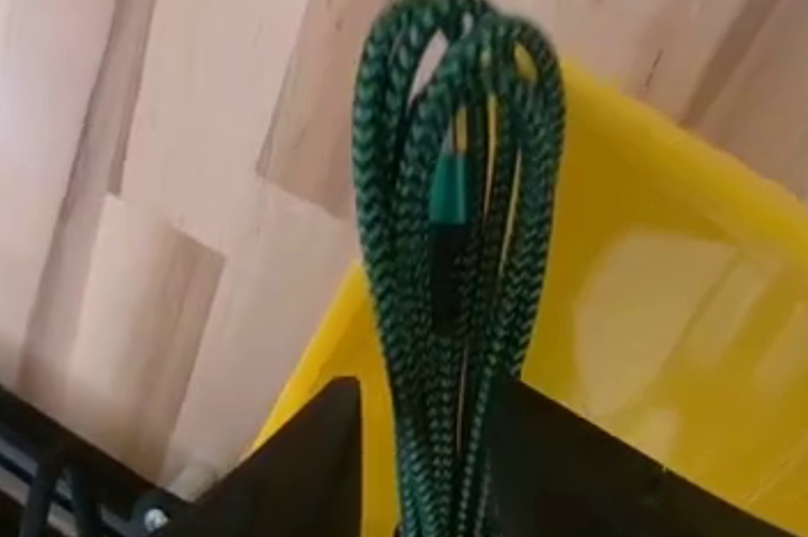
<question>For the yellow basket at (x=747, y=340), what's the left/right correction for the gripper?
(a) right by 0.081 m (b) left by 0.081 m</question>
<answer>a</answer>
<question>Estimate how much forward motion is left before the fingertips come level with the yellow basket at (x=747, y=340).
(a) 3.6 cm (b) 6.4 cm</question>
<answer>b</answer>
